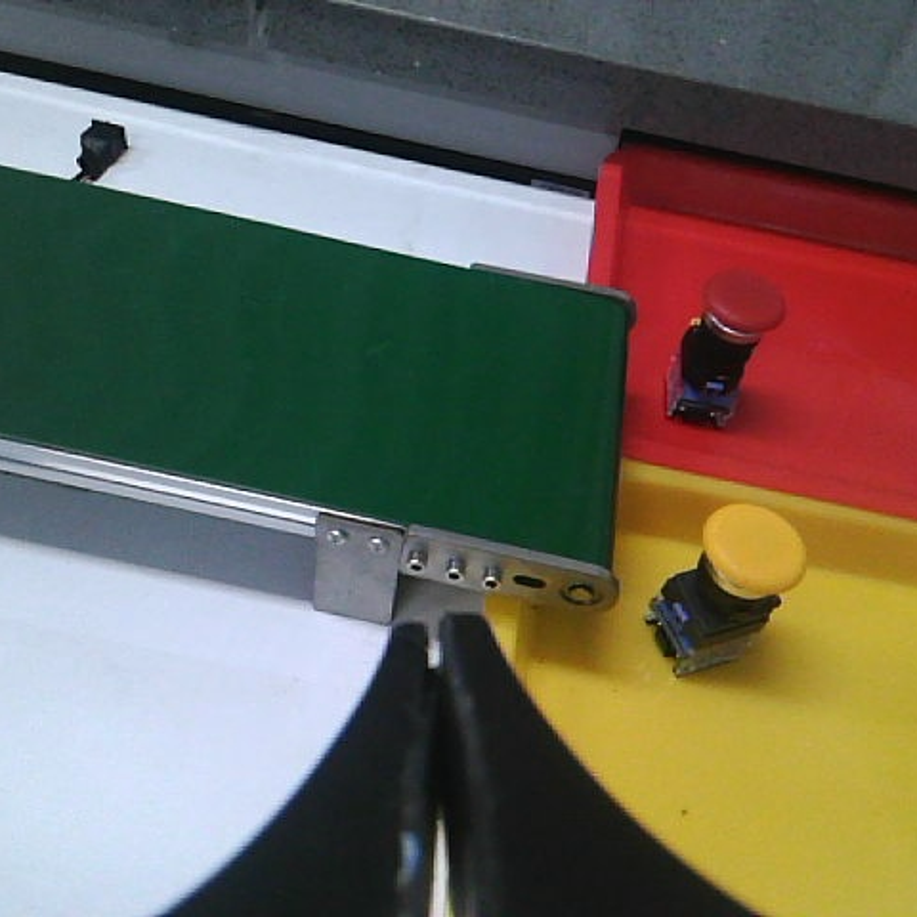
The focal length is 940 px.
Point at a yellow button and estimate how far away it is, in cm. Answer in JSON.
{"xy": [755, 549], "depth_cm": 34.1}
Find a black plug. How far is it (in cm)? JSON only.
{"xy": [102, 142], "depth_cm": 56.4}
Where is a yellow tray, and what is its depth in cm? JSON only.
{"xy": [856, 768], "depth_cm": 37.1}
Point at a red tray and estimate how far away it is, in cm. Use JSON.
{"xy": [895, 400], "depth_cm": 50.6}
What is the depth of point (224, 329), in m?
0.393
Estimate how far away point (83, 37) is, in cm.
59.8
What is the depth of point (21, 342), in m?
0.376
